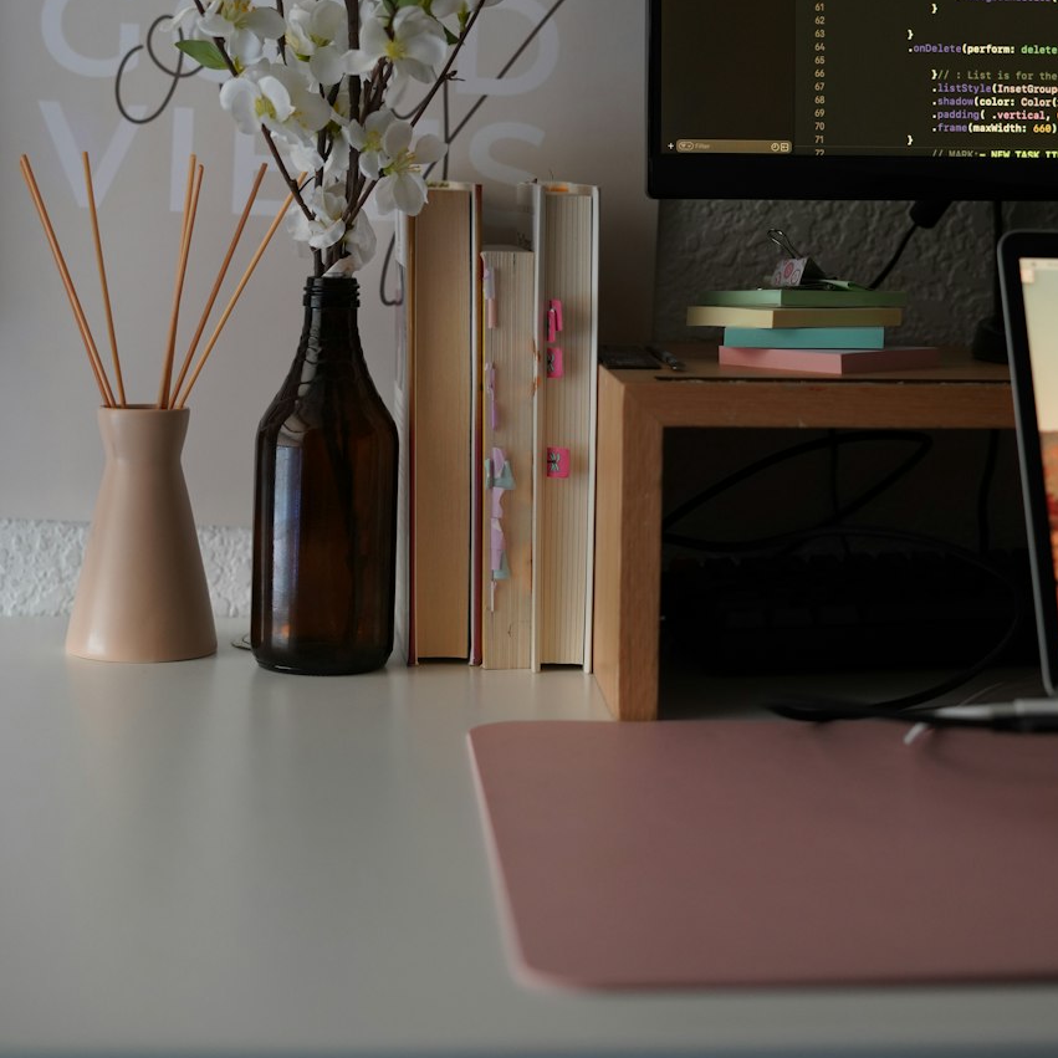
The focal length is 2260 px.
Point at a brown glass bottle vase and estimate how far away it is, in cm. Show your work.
Pixel: (325, 504)
Endpoints: (321, 671), (328, 276)
Span in pixels = √((328 − 321)² + (671 − 276)²) = 395 px
True span ≈ 17.1 cm
Distance from the camera = focal length × true span ÷ span in pixels = 2260 × 17.1 ÷ 395 = 97.8 cm
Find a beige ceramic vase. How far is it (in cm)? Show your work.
Pixel: (142, 551)
Endpoints: (141, 660), (144, 407)
Span in pixels = √((144 − 141)² + (660 − 407)²) = 253 px
True span ≈ 11.2 cm
Distance from the camera = focal length × true span ÷ span in pixels = 2260 × 11.2 ÷ 253 = 100.0 cm
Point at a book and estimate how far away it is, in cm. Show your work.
Pixel: (563, 414)
Endpoints: (563, 183), (563, 660)
Span in pixels = 660 − 183 = 477 px
True span ≈ 21.1 cm
Distance from the camera = focal length × true span ÷ span in pixels = 2260 × 21.1 ÷ 477 = 100.0 cm
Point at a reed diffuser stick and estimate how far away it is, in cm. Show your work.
Pixel: (103, 279)
Endpoints: (85, 152), (123, 409)
Span in pixels = √((123 − 85)² + (409 − 152)²) = 260 px
True span ≈ 12.0 cm
Distance from the camera = focal length × true span ÷ span in pixels = 2260 × 12.0 ÷ 260 = 104.3 cm
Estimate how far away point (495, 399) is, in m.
0.996
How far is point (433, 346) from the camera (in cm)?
100.0
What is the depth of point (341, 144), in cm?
95.4
